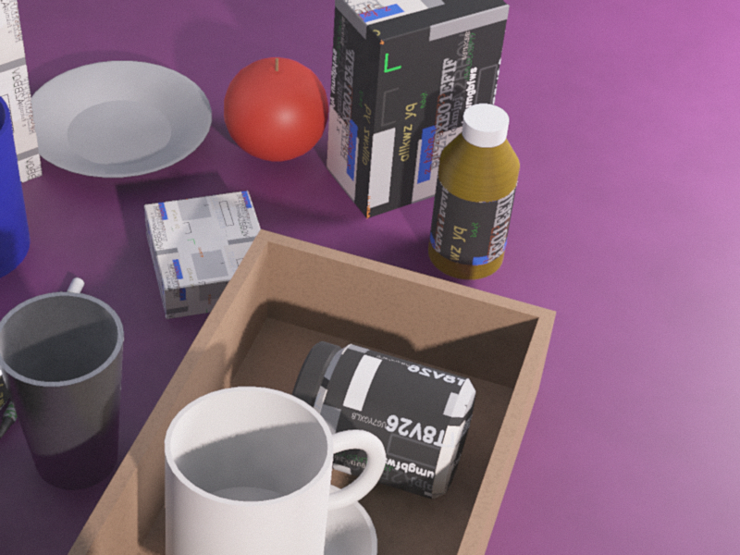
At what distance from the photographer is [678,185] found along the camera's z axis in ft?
3.498

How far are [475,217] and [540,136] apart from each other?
19.2 cm

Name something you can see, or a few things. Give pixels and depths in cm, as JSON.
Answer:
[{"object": "plate", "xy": [119, 118], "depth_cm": 107.7}, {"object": "box", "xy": [406, 91], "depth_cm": 94.7}]

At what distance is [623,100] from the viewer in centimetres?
114.0

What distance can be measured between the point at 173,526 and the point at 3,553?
0.438 ft

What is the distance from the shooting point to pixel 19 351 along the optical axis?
31.34 inches

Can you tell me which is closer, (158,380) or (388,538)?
(388,538)

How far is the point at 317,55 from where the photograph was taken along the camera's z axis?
3.802 ft

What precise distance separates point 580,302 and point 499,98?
23.8 cm

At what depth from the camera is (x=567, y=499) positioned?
2.773 ft

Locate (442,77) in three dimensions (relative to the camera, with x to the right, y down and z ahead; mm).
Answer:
(51, -141, 956)

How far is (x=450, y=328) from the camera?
884mm

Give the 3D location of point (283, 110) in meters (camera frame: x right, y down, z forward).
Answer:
(-0.064, -0.123, 1.005)

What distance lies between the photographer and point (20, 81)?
3.160ft

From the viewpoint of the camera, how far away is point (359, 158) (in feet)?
3.260

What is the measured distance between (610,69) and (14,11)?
20.14 inches

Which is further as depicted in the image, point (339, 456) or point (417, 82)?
point (417, 82)

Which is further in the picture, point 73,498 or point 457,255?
point 457,255
